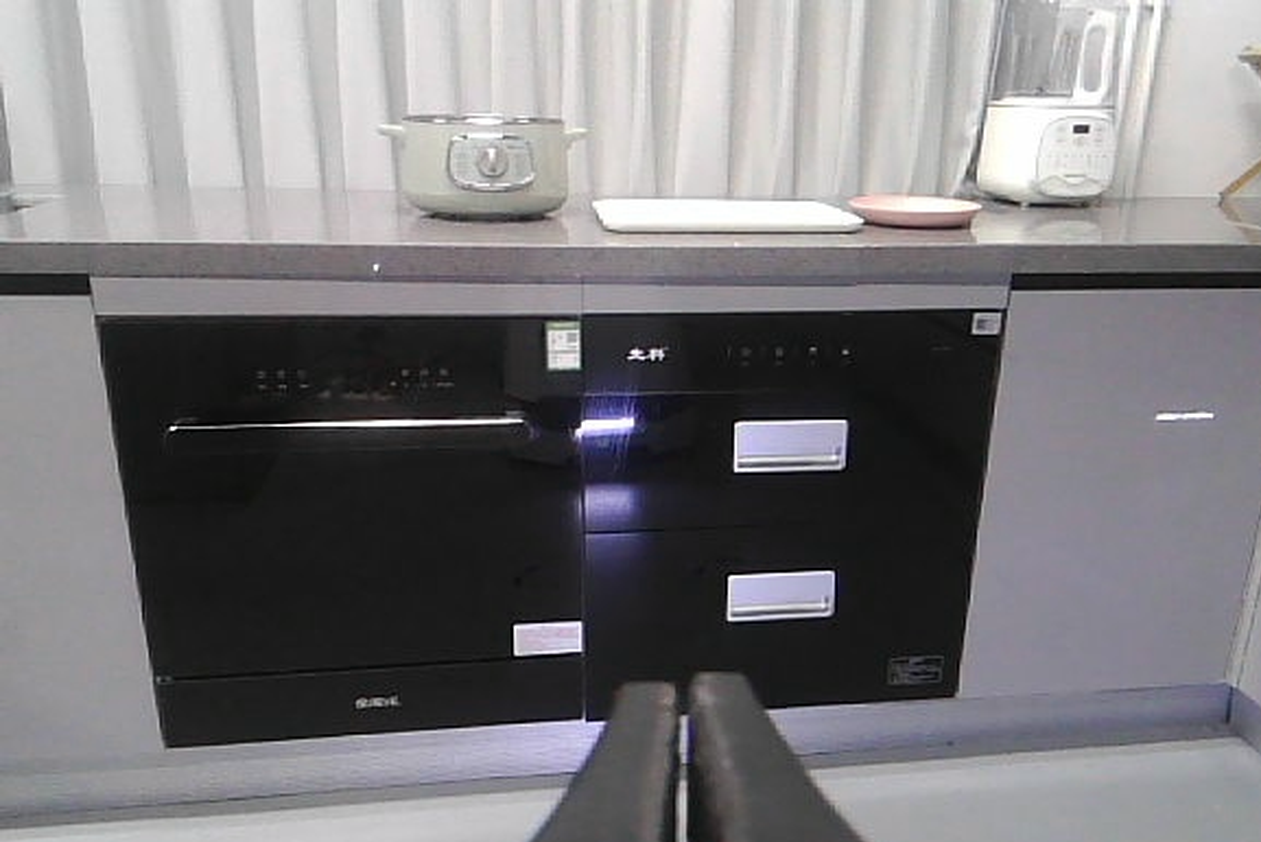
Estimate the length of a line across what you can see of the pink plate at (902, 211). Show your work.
True size ≈ 17.9 cm
Edges: (855, 211), (977, 211)
Apparent size = 977 − 855 = 122 px
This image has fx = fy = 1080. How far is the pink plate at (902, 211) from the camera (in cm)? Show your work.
Distance from the camera = focal length × true size / apparent size = 1080 × 17.9 / 122 = 158.5 cm
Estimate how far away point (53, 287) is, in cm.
129.3
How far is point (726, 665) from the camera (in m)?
1.65
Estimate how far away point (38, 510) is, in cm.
138.1
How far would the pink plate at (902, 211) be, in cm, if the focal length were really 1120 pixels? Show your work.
Distance from the camera = focal length × true size / apparent size = 1120 × 17.9 / 122 = 164.3 cm
